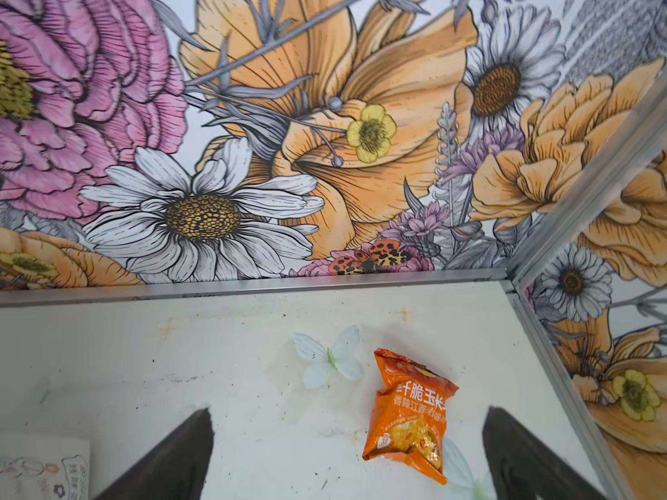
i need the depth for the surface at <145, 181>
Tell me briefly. Its depth is about 0.362 m.
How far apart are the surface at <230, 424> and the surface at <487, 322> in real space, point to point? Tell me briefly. The distance is about 0.422 m.
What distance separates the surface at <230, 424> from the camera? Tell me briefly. It's roughly 0.358 m from the lens.
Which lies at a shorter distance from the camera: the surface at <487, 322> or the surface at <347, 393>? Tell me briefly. The surface at <347, 393> is closer to the camera.
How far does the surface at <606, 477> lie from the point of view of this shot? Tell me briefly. The surface at <606, 477> sits about 0.331 m away.
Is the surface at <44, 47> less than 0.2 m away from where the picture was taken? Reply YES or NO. NO
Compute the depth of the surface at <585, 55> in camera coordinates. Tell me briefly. Depth: 0.293 m.
